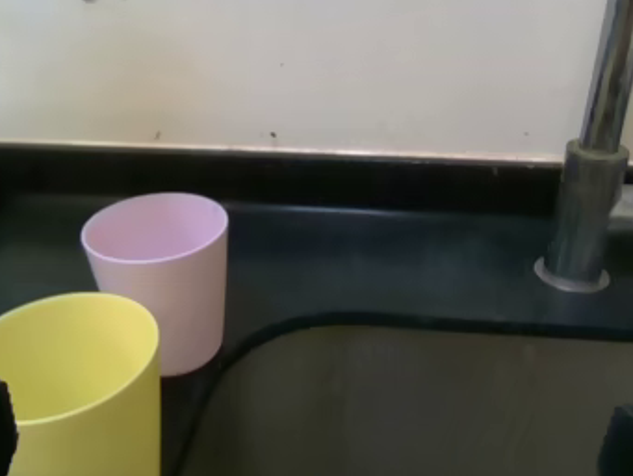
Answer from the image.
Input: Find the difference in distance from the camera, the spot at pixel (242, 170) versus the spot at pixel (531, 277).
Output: 8.6 centimeters
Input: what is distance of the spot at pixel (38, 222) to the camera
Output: 49.5 centimeters
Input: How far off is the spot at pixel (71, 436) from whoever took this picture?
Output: 21.0 centimeters
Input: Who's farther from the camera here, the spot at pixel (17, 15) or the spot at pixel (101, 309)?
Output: the spot at pixel (17, 15)
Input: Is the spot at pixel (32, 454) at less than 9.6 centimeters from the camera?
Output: nope
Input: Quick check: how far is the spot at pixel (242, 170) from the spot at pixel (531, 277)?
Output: 23.8 centimeters
